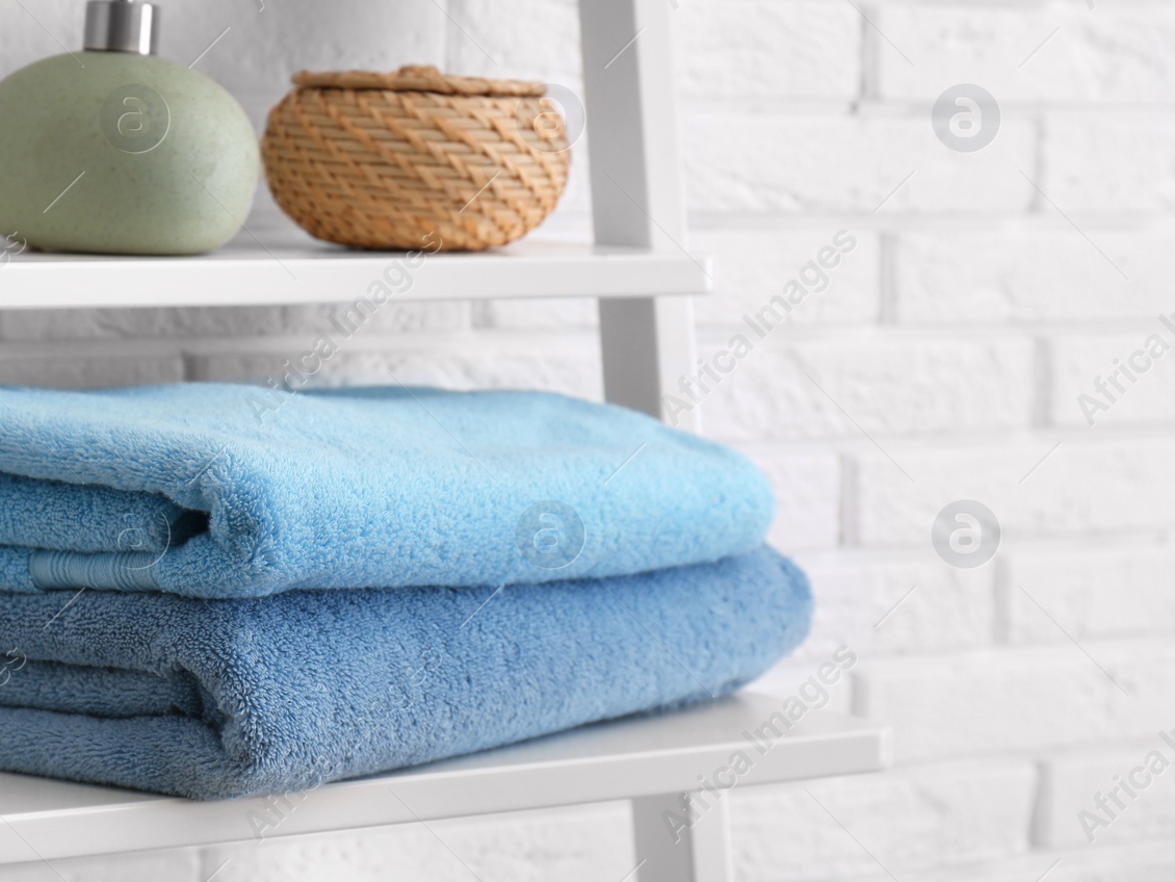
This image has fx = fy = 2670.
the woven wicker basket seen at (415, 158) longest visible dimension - 132mm
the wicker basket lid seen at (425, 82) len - 110mm
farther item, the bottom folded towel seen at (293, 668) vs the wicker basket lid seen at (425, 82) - the wicker basket lid
